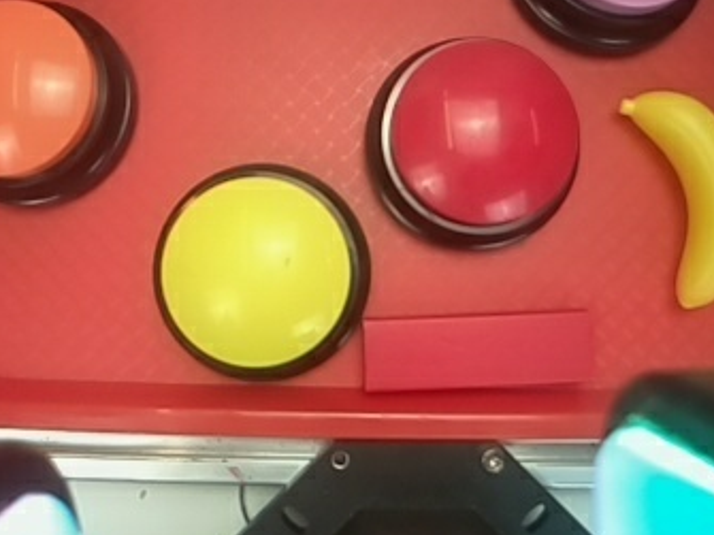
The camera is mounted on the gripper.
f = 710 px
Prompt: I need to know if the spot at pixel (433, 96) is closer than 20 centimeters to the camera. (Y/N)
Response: N

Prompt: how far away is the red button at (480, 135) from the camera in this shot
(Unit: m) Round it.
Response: Approximately 0.26 meters.

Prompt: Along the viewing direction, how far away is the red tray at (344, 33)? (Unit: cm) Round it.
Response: The red tray at (344, 33) sits about 30 centimeters away.

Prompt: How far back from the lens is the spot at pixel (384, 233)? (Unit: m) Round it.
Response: About 0.29 meters from the camera.

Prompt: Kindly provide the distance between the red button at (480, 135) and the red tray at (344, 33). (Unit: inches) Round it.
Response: They're about 3 inches apart.

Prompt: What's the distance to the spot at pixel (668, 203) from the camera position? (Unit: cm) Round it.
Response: Close to 30 centimeters.

